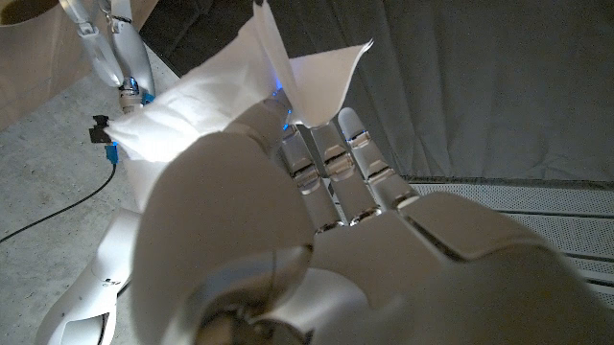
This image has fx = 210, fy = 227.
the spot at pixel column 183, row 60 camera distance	87.7 centimetres
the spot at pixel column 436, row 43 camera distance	46.6 centimetres
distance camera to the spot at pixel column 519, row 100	48.4 centimetres
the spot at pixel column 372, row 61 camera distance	55.4 centimetres
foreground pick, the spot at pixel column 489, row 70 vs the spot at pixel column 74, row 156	the spot at pixel column 489, row 70
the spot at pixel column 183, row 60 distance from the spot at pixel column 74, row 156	52.0 centimetres
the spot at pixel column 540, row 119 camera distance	49.4 centimetres
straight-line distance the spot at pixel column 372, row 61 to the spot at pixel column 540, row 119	40.3 centimetres
